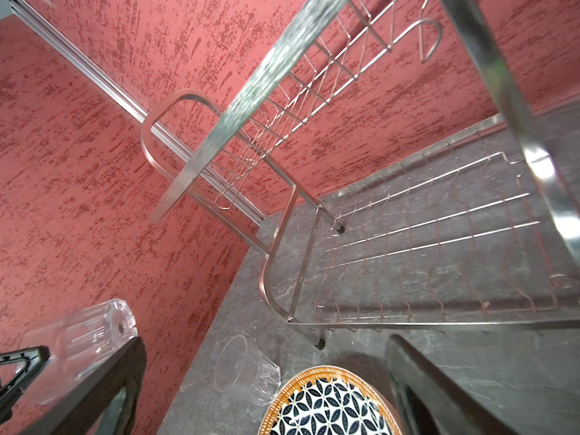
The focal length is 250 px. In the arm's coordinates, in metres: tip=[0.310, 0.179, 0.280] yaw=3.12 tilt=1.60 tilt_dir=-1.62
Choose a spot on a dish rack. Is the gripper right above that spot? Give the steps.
Dish rack: pixel (426, 245)
Spot straight below the gripper: below the picture
Gap right in the picture ≈ 0.094 m
Gap up in the picture ≈ 0.248 m
Picture right, in the arm's axes = (cos(yaw), sin(yaw)) = (cos(3.12), sin(3.12)) = (-1.000, 0.022)
Picture up, in the arm's axes = (-sin(yaw), cos(yaw)) = (-0.022, -1.000)
Move = gap right × picture right + gap up × picture up = 0.094 × (-1.000, 0.022) + 0.248 × (-0.022, -1.000) = (-0.099, -0.246) m
New position = tip + move = (0.310, 0.179) + (-0.099, -0.246) = (0.211, -0.067) m
Distance to move = √((-0.099)² + (-0.246)²) = 0.265 m
Lined up (within 0.02 m)? 0.265 ≥ 0.02, so no
